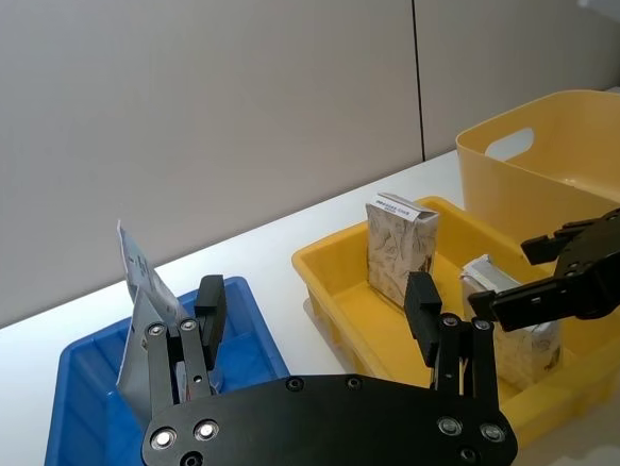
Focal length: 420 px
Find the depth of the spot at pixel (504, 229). 45.4 cm
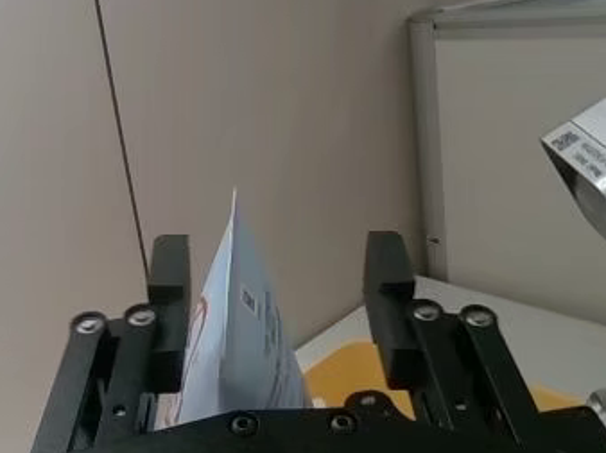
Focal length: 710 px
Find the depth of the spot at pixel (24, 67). 54.2 cm
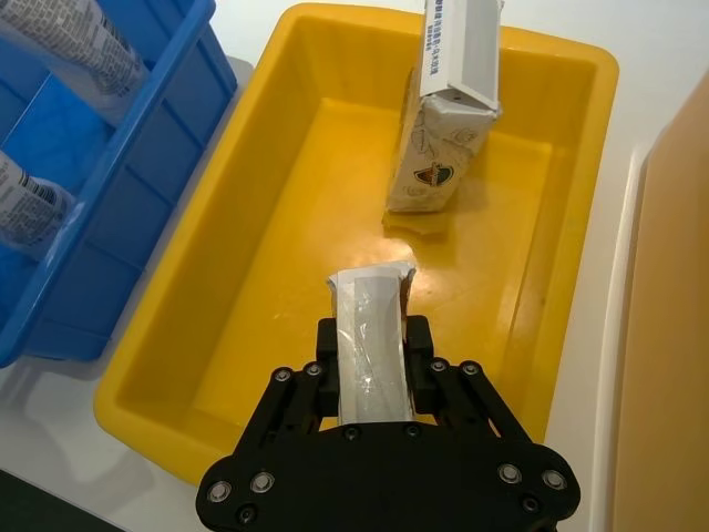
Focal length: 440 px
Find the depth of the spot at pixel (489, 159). 27.2 cm
